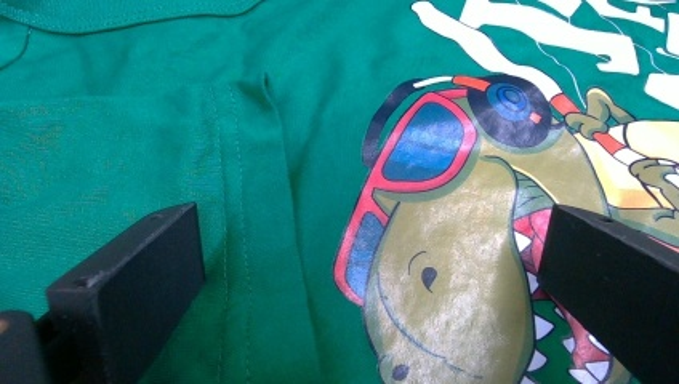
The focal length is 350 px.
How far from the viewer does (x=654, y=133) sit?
0.116 metres

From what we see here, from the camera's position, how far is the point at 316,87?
12.6 centimetres

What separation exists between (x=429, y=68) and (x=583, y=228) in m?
0.082

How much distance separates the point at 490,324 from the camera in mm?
89

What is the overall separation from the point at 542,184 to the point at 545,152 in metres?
0.013

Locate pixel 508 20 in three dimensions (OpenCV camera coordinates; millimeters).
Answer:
(70, -71, 143)

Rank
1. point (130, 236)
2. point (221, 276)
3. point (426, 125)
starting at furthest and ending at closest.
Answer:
point (426, 125) > point (221, 276) > point (130, 236)

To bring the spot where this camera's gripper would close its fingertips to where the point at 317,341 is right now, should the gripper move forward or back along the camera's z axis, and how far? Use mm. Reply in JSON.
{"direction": "back", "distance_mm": 26}

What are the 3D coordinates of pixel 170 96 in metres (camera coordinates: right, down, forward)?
(-0.060, -0.034, 0.122)

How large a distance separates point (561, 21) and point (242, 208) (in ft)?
0.483

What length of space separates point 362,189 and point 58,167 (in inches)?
3.41

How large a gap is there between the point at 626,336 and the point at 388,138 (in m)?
0.078

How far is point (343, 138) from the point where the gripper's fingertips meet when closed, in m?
0.027

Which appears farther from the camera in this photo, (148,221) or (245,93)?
(245,93)

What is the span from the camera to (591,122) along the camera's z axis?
11.8 centimetres

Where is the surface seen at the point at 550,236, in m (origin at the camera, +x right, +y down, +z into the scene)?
(0.050, 0.010, 0.081)

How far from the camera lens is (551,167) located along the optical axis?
0.110 meters

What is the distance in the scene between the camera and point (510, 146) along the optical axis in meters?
0.114

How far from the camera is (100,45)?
0.137 m

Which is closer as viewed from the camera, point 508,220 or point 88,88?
point 508,220

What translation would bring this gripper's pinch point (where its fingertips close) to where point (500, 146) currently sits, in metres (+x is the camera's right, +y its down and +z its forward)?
(0.043, -0.023, 0.001)

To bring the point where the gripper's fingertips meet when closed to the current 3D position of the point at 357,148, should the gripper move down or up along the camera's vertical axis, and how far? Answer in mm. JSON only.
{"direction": "up", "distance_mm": 22}

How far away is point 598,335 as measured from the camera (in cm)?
6.9

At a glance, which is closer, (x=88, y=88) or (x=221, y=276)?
(x=221, y=276)

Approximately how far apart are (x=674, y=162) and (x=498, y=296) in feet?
0.254

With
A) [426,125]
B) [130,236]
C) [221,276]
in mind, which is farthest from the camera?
[426,125]

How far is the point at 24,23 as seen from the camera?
0.467 feet
